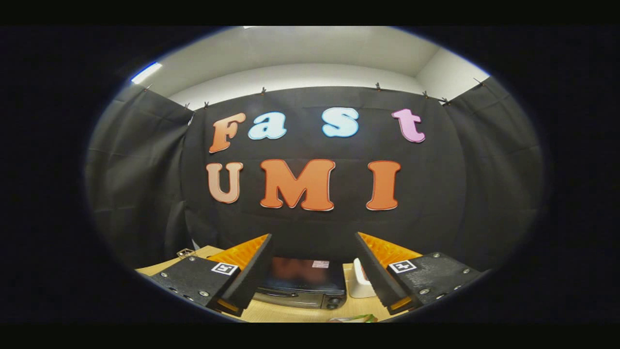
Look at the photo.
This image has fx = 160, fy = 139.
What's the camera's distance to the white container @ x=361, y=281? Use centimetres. 42.7 cm
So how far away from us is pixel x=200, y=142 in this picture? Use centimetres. 107.6 cm
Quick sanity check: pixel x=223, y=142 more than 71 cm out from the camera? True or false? true
